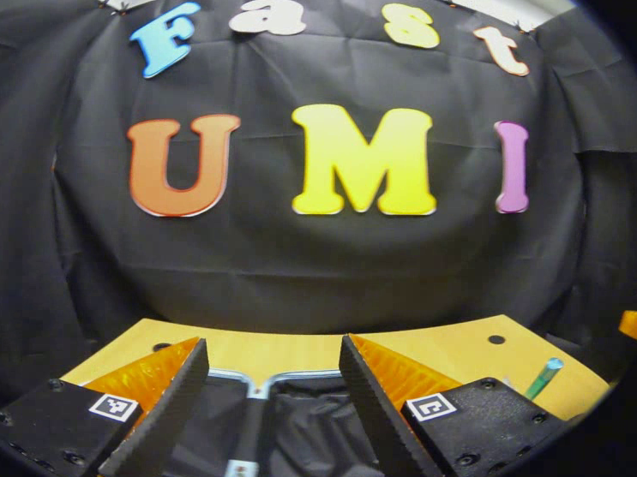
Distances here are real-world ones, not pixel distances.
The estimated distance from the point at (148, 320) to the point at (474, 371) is 80.9 centimetres.
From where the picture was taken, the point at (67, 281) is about 51.2 centimetres away.
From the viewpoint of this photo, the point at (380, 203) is 59.7 centimetres away.
